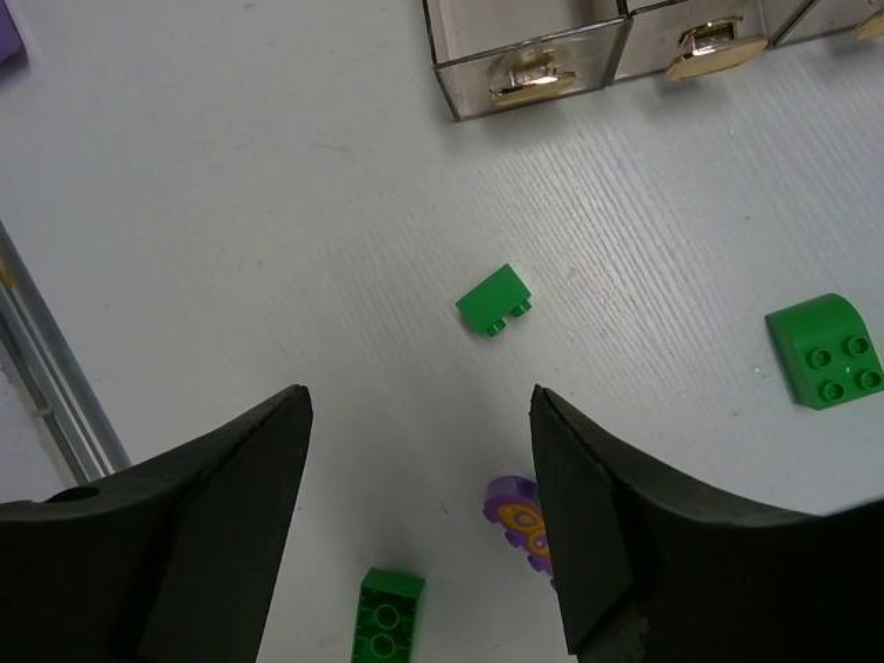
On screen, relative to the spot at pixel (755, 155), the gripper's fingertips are lower.
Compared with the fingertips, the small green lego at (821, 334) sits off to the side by 18.1 centimetres right.
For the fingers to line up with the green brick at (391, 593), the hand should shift 2.0 centimetres left.
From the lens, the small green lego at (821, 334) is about 24.7 centimetres away.
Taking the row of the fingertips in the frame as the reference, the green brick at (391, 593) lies below it.
